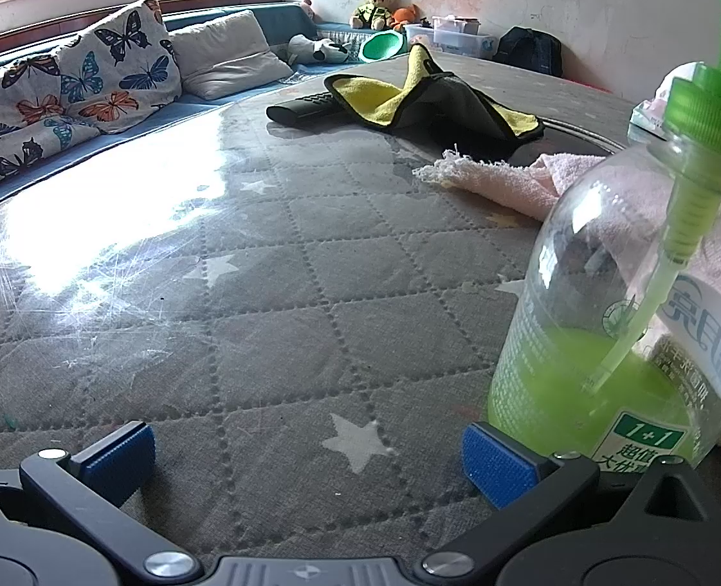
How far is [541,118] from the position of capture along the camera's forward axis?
0.58 m

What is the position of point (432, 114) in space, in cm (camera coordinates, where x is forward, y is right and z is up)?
(42.9, 7.1, 16.9)

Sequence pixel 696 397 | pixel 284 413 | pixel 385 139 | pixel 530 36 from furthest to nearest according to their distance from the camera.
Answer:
pixel 530 36 > pixel 385 139 > pixel 284 413 > pixel 696 397

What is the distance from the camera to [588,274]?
0.370 ft

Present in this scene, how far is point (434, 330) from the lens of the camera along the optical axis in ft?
0.69

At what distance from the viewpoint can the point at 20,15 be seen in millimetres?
1658

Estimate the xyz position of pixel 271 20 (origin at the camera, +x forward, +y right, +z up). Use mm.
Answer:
(2334, -459, 1528)

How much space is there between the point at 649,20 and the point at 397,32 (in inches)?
54.51

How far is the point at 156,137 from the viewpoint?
1.363 feet

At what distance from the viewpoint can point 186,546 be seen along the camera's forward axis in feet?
0.40

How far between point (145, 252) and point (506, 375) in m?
0.20

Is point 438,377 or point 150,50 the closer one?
point 438,377

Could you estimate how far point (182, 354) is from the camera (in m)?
0.19

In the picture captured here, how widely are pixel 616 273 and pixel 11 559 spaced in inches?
5.26

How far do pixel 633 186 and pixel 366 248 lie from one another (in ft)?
0.56

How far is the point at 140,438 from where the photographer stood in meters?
0.12

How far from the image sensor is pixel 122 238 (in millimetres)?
259

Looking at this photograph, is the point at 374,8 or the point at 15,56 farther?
the point at 374,8

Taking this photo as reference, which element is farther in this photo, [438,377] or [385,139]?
[385,139]

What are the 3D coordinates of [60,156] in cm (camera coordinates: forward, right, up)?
(125.9, -93.6, 44.7)

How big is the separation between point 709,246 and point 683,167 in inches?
0.78

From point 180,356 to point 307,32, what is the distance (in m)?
2.86

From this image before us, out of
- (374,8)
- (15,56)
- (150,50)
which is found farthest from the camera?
(374,8)
